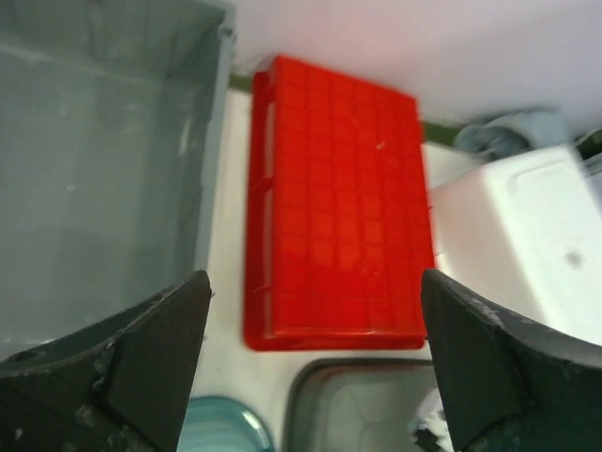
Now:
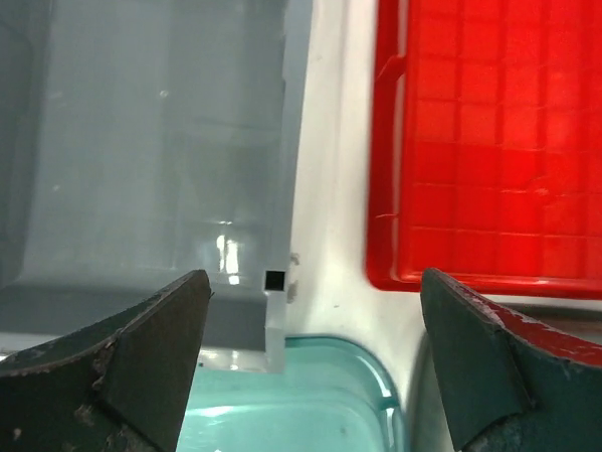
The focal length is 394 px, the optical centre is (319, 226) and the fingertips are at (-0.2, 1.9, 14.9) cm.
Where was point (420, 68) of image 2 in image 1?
[284, 186]
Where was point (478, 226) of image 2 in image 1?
[326, 293]
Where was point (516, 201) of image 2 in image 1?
[349, 276]
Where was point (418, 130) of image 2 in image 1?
[283, 227]
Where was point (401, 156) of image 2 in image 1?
[271, 245]
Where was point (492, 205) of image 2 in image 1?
[334, 279]
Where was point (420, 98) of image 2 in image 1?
[284, 205]
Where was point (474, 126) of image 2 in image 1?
[320, 226]
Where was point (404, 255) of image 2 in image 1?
[277, 316]
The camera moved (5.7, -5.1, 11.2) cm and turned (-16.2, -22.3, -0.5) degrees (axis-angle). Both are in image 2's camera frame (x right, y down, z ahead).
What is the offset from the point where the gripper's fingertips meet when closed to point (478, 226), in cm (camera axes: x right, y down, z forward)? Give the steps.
Match in image 1: (326, 293)
Lens distortion: small
With the camera's turn undone = (326, 293) rotated by (16.2, 22.3, 0.5) degrees = (489, 181)
Shift in y = 181 - 226 = -45 px
Pixels from centre = 181 - 226 = -45 px
Depth = (focal length * move down - pixels from centre * move ahead) / shift = (394 * (-5.1) - (-45) * 11.2) / (-45) = (-2009.4 - (-504)) / (-45) = -1505.4 / (-45) = 33.5 cm
Right of the camera ~ 13.7 cm
Down from the camera ~ -0.1 cm
From the fingertips = (right, down, depth) - fingertips = (13.7, -0.1, 33.5) - (-0.2, 1.9, 14.9) = (13.9, -2.0, 18.6) cm
Between the fingers? no
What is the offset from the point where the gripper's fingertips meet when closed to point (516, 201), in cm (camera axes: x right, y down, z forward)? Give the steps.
Match in image 1: (349, 276)
Lens distortion: small
With the camera's turn undone = (349, 276) rotated by (16.2, 22.3, 0.5) degrees = (518, 163)
Shift in y = 163 - 201 = -38 px
Pixels from centre = 163 - 226 = -63 px
Depth = (focal length * move down - pixels from centre * move ahead) / shift = (394 * (-5.1) - (-63) * 11.2) / (-38) = (-2009.4 - (-705.6)) / (-38) = -1303.8 / (-38) = 34.3 cm
Right of the camera = (x - centre x) * depth / focal length = (516 - 319) * 34.3 / 394 = 17.1 cm
Down from the camera = (y - centre y) * depth / focal length = (201 - 226) * 34.3 / 394 = -2.2 cm
From the fingertips = (right, down, depth) - fingertips = (17.1, -2.2, 34.3) - (-0.2, 1.9, 14.9) = (17.3, -4.1, 19.4) cm
Between the fingers? no
